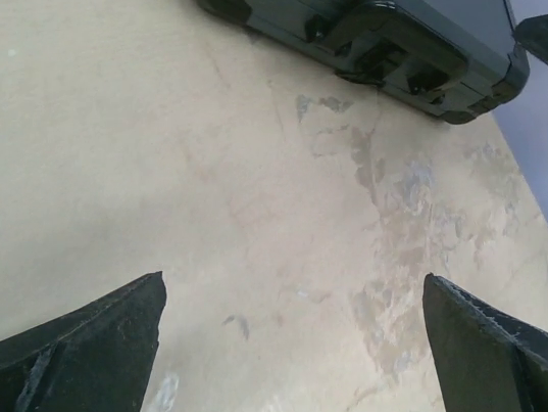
Give me the depth of the spot at pixel 265,356. (Unit: centimetres)
Answer: 28.8
I'd like to know the distance between the spot at pixel 209,278 and the spot at pixel 335,117. (Unit: centimetres)
Answer: 19.4
Let me know whether the spot at pixel 209,278 is farther from the camera than 58 centimetres. Yes or no?
Answer: No
Estimate depth: the spot at pixel 370,74. (Unit: centimetres)
Answer: 37.3
From the camera, how far is the spot at pixel 325,200 (centimetres)?
Answer: 35.7
What is the distance between the camera and the spot at pixel 251,400 (centimetres)?
Answer: 27.4
How far off is the spot at pixel 335,117 from whoever took this picture (centimetres)?
Answer: 39.4
i need the depth for the spot at pixel 164,272
(Unit: centimetres)
Answer: 26.9
